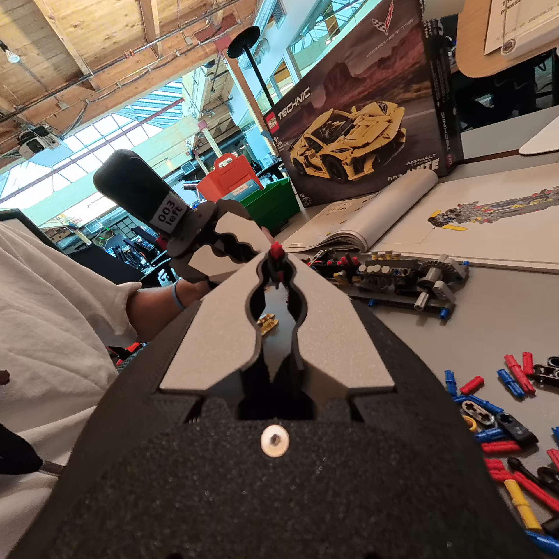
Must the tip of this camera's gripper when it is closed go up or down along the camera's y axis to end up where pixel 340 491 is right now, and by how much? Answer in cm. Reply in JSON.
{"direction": "down", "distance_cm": 5.4}

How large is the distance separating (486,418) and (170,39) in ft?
20.107

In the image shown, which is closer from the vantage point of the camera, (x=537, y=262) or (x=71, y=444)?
(x=537, y=262)

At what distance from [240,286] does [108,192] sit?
0.172 metres

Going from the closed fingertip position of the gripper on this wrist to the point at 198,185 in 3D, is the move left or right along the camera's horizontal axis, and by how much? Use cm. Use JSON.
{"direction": "left", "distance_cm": 59.4}

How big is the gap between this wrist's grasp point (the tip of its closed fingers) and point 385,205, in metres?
0.275

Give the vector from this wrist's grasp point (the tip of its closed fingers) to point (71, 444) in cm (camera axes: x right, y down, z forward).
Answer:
(-19.2, 16.8, 6.5)

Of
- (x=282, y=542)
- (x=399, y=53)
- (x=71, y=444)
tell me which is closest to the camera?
(x=282, y=542)

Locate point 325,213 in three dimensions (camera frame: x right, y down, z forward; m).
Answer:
(0.112, -0.161, 0.572)

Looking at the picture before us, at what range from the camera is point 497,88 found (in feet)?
4.428

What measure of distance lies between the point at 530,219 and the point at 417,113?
252 mm

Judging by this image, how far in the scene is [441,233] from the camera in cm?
28.0

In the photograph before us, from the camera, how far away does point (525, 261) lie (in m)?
0.196

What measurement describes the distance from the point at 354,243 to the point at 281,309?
0.462 feet

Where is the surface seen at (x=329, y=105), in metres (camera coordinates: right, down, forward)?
(0.099, -0.343, 0.463)

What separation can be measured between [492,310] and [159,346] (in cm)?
22.8

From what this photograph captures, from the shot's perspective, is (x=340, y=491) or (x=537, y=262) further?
(x=537, y=262)

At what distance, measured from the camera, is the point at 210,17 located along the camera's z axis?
4.173 metres

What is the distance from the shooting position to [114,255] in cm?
409.4

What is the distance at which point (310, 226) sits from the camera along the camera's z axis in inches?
21.91

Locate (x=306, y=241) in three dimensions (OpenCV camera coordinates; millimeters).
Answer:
(56, -78, 484)

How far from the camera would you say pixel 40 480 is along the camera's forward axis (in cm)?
17.7

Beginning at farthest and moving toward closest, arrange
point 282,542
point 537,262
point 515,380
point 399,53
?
point 399,53 → point 537,262 → point 515,380 → point 282,542

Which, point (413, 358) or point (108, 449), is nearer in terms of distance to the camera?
point (108, 449)

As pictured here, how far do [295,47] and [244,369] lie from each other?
697.8cm

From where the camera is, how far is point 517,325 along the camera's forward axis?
163mm

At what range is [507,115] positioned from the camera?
1493 mm
